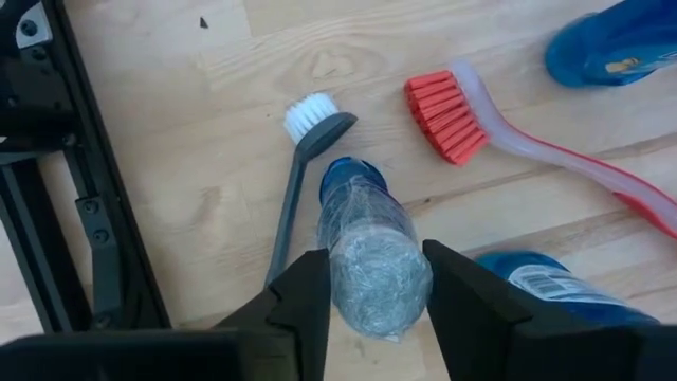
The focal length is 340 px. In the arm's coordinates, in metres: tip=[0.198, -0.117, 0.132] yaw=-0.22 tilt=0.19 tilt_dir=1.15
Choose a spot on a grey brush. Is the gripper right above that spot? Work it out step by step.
Grey brush: pixel (302, 174)
Where the gripper would land: (373, 254)
Gap right in the image ≈ -0.034 m
Gap up in the image ≈ 0.012 m
Image right, in the arm's axes = (cos(yaw), sin(yaw)) = (cos(-0.22), sin(-0.22)) = (0.976, -0.218)
Image up, in the arm's axes = (-sin(yaw), cos(yaw)) = (0.218, 0.976)
Move = gap right × image right + gap up × image up = -0.034 × (0.976, -0.218) + 0.012 × (0.218, 0.976) = (-0.031, 0.019) m
New position = tip + move = (0.198, -0.117) + (-0.031, 0.019) = (0.167, -0.098) m
Distance to move = √((-0.031)² + 0.019²) = 0.036 m
Lined up (within 0.02 m)? 0.036 ≥ 0.02, so no
